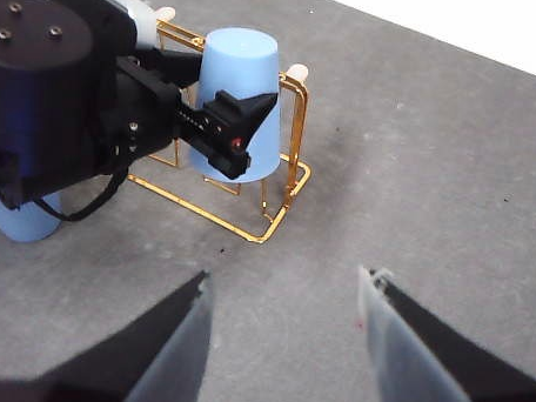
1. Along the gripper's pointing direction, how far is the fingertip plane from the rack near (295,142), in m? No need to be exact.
0.38 m.
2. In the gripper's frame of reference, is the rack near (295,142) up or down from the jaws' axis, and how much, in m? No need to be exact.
0.08 m down.
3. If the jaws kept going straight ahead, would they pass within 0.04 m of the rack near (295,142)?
No.
